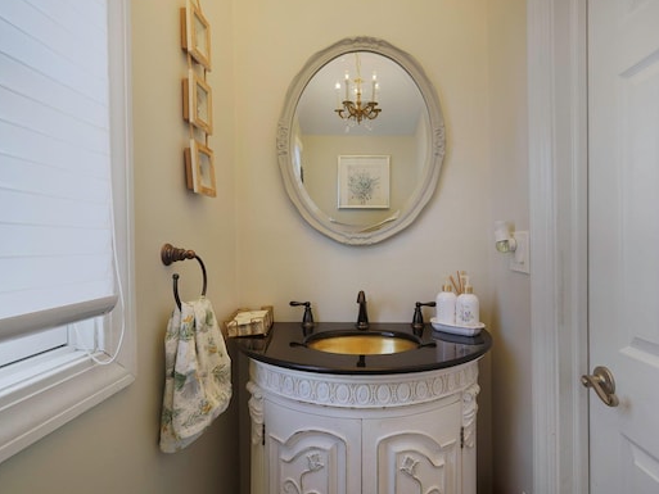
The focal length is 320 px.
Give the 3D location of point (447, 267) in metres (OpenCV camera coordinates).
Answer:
(0.51, 0.08, 1.32)

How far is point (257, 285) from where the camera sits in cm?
143

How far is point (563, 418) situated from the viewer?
2.86 ft

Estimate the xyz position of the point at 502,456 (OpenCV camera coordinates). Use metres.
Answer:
(0.69, 0.82, 1.24)

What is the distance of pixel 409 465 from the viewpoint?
3.08 ft

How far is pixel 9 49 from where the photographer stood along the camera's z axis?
0.55 meters

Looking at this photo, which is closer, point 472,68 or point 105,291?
point 105,291

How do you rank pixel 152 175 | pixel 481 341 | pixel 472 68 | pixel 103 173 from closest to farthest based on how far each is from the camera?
pixel 103 173, pixel 152 175, pixel 481 341, pixel 472 68

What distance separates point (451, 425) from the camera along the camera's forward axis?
0.98 metres

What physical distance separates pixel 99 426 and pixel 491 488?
1446 mm

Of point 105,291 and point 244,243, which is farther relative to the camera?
point 244,243

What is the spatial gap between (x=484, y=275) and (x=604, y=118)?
2.35 feet

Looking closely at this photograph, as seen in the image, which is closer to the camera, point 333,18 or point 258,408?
point 258,408

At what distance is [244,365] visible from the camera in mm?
1343

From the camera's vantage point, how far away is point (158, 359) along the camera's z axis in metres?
0.91

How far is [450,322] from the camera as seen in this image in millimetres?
1170

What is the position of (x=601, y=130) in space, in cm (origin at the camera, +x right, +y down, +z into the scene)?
(71, -30, 76)

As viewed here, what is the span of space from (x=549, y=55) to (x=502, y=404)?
4.06 ft

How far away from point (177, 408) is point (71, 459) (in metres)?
0.24

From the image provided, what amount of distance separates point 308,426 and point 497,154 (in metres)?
1.18

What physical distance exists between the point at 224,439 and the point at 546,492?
1.11m

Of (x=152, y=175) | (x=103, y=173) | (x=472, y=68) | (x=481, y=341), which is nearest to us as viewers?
(x=103, y=173)

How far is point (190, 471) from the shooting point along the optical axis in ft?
3.54
